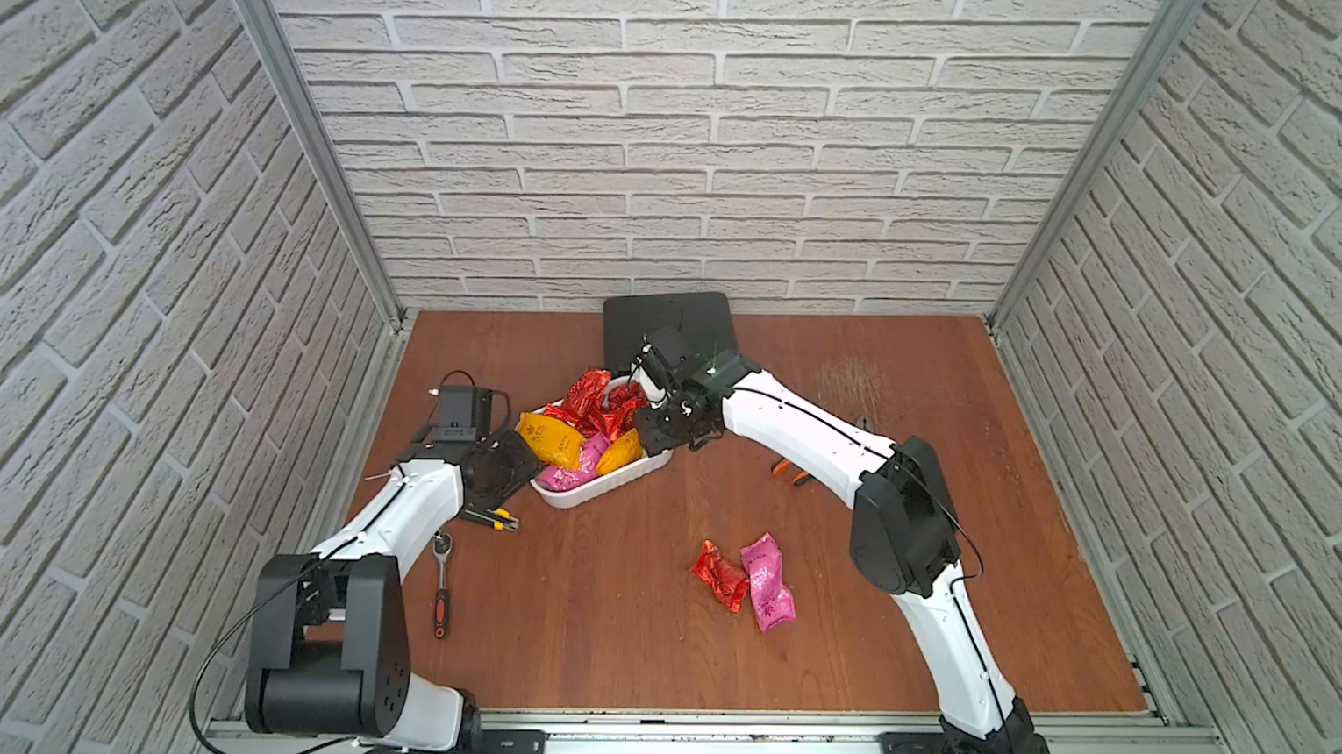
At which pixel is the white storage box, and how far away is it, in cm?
(560, 497), 94.1 cm
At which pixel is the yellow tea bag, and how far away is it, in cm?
(625, 450), 97.2 cm
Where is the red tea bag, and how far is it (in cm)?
(724, 577), 87.1 cm
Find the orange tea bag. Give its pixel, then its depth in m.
(560, 446), 0.953 m
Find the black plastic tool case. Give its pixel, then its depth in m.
(705, 320), 1.206 m
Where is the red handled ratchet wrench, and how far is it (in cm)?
(442, 544), 91.9 cm
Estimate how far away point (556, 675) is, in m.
0.824
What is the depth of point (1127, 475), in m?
0.921
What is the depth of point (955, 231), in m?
1.123
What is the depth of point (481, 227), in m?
1.121
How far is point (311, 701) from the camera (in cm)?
43.7
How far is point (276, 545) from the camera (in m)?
0.909
